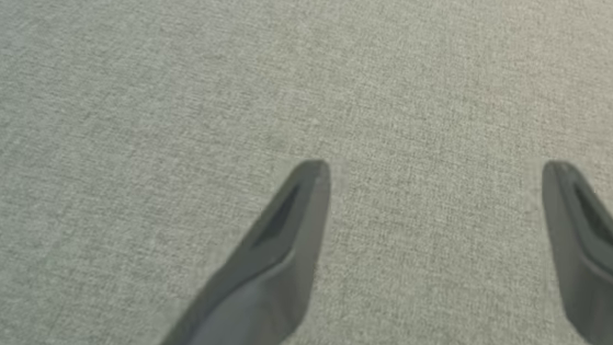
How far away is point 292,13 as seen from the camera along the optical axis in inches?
10.38

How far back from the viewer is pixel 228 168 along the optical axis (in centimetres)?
19.8

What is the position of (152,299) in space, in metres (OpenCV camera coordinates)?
(-0.043, 0.037, 0.169)

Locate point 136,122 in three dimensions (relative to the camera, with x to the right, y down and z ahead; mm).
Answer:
(-60, -19, 209)

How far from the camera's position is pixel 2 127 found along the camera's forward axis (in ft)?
0.67

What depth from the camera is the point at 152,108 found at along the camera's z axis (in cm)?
21.4

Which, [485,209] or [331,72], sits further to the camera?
[331,72]

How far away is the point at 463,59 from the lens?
9.86 inches

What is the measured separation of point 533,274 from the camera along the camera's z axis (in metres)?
0.18

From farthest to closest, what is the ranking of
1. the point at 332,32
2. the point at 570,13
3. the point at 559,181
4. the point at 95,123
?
the point at 570,13
the point at 332,32
the point at 95,123
the point at 559,181

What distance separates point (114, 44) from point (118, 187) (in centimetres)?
7.6

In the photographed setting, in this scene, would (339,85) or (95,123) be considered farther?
(339,85)

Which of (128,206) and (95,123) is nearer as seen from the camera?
(128,206)

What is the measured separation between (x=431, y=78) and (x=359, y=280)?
0.11 m

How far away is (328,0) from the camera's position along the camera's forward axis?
0.899ft

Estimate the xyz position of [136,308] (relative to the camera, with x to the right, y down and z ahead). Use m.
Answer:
(-0.048, 0.039, 0.167)

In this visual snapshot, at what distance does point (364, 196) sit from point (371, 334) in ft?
0.17

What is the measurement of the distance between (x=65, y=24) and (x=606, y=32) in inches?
10.99

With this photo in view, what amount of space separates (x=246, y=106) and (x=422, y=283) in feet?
0.32

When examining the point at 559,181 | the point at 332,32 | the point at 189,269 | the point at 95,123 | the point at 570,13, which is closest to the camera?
the point at 559,181

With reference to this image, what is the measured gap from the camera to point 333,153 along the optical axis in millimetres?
205

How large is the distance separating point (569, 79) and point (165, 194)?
194mm

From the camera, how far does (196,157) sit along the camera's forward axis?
20.0 cm
